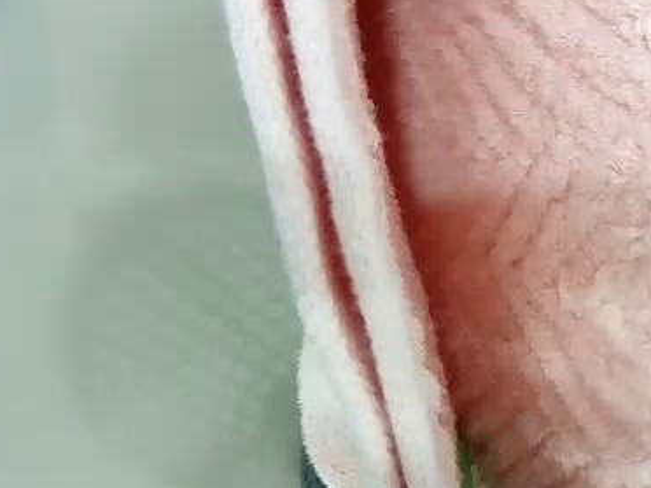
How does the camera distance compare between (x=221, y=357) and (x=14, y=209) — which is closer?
(x=14, y=209)

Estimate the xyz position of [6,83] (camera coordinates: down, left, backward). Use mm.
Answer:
(-131, 254, -450)

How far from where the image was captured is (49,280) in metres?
0.483

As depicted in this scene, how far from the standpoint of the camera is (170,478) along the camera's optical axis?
534 mm

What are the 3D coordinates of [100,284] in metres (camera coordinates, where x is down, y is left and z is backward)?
(0.029, 0.184, -0.495)

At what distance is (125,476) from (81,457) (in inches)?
1.71

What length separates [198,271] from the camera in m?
0.517

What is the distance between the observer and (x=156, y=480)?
0.531 m

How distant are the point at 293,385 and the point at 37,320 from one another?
23.0 cm

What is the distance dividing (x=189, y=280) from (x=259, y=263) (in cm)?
6.1

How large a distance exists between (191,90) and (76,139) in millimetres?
100

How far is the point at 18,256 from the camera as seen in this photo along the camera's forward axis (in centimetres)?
47.3

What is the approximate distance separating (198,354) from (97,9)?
0.297m

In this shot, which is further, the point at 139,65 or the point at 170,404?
the point at 170,404

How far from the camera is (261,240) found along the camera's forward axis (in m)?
0.528

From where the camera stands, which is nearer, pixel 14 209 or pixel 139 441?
pixel 14 209

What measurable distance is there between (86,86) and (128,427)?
0.286 metres

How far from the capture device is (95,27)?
0.464 metres

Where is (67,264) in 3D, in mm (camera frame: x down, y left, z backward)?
(13, 210, -486)

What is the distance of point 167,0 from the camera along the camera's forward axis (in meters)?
0.477

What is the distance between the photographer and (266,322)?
540 millimetres
